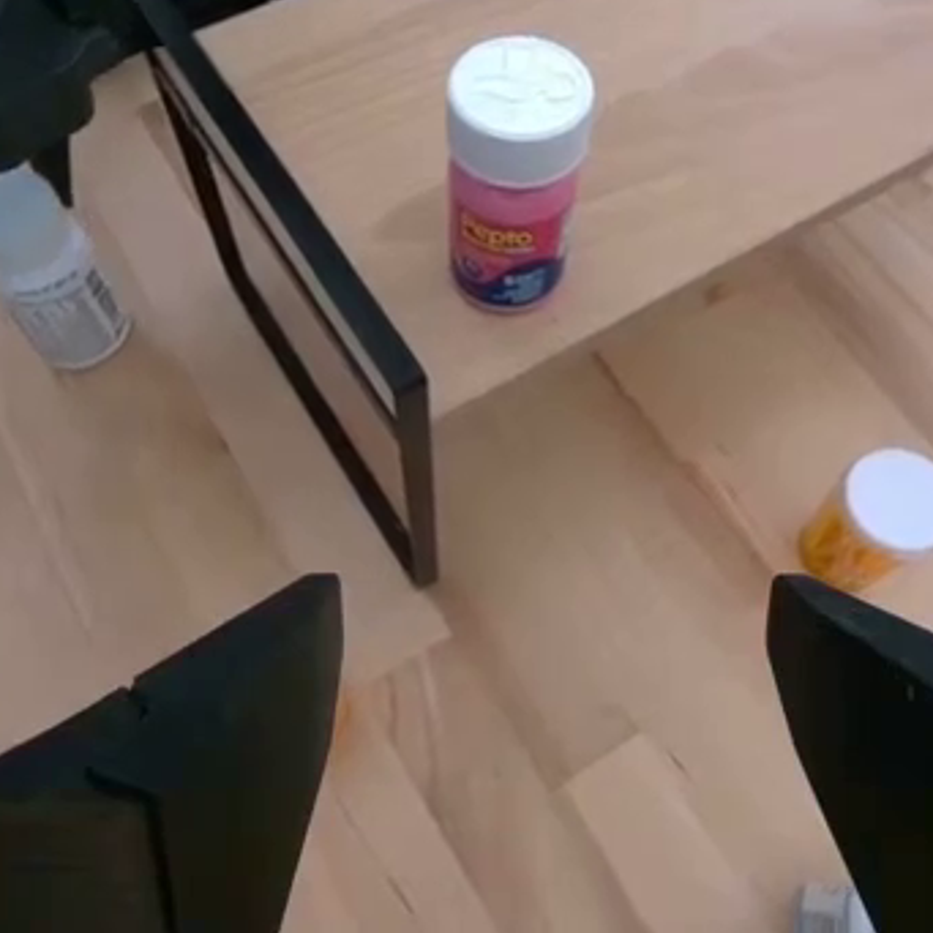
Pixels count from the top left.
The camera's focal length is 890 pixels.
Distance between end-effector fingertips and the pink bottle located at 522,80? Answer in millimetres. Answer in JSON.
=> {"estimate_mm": 169}
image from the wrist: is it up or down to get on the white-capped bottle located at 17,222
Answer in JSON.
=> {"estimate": "up"}
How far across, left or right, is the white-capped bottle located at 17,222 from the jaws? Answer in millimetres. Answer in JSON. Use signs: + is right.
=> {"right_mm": -205}
